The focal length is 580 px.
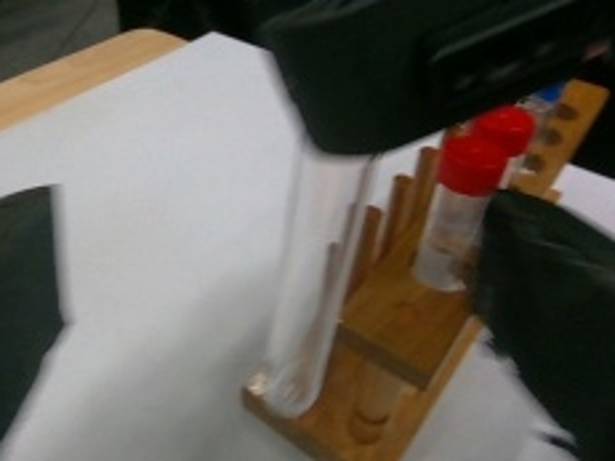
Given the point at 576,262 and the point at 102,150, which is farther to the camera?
the point at 102,150

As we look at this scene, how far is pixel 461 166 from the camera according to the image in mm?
191

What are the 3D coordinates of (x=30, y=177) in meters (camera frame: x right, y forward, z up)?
(-0.183, 0.360, 0.035)

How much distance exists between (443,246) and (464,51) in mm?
134

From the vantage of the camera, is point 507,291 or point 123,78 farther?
point 123,78

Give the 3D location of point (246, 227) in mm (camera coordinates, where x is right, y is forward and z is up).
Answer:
(-38, 351, 2)

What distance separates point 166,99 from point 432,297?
0.32m

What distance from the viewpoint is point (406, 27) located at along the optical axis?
79 mm

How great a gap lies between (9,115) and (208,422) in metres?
0.33

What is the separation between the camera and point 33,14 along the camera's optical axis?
1.99 m

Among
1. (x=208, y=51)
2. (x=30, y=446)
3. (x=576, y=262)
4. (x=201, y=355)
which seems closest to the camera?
(x=576, y=262)

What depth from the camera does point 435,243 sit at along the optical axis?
210 millimetres

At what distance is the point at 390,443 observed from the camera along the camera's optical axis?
244 mm

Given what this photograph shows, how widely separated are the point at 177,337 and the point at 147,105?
228 millimetres

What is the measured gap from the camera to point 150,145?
1.318ft

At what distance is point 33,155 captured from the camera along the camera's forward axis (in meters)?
0.38

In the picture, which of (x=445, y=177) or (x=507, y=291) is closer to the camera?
(x=507, y=291)

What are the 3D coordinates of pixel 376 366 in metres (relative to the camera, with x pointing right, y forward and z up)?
(0.023, 0.211, -0.047)

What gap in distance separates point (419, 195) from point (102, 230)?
0.18 metres

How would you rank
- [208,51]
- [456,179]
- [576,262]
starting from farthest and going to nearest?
[208,51] > [456,179] > [576,262]

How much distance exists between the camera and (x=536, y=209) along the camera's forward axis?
0.09 metres

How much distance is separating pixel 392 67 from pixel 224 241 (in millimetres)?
267

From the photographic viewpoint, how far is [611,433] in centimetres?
7.3
